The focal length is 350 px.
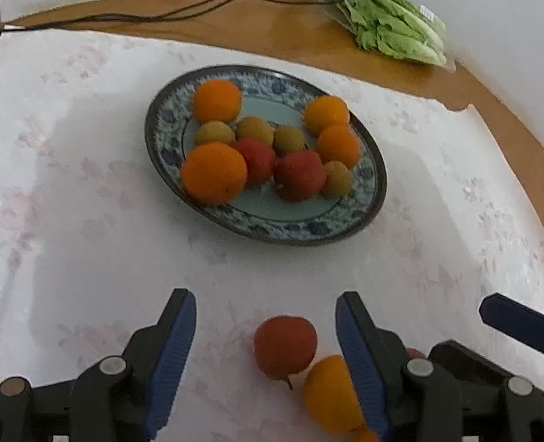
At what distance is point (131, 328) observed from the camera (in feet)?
0.515

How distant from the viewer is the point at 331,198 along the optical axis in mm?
240

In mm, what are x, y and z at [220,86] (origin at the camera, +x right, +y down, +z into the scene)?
(-35, -91, 227)

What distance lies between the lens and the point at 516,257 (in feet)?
0.913

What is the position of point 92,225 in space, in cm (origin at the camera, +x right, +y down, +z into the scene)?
(-10.0, 0.3, 17.9)

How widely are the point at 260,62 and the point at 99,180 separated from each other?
22.0 cm

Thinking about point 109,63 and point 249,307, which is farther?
point 109,63

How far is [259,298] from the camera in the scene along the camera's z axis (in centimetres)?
18.9

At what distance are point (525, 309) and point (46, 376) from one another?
0.239 metres

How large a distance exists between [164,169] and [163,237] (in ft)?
0.133

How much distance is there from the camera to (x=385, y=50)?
1.494 feet

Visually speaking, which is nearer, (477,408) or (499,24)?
(477,408)

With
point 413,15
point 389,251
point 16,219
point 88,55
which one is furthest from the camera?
point 413,15

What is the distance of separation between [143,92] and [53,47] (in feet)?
0.412

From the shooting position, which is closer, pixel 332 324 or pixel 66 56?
pixel 332 324

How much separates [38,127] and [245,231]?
0.167 meters

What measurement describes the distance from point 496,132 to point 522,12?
0.281m

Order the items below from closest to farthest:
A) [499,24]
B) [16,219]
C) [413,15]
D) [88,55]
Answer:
[16,219] < [88,55] < [413,15] < [499,24]

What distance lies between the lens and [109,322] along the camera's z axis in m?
0.155

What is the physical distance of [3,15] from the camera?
0.267 meters

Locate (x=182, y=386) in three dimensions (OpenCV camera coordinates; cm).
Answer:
(-4.2, 7.9, 15.0)

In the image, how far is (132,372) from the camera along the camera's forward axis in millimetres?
75

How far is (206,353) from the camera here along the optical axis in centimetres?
16.3
